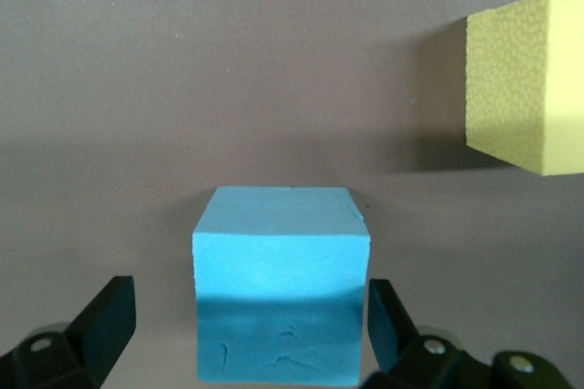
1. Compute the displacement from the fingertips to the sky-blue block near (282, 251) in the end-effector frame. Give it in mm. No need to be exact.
right by 11, up by 26 and back by 26
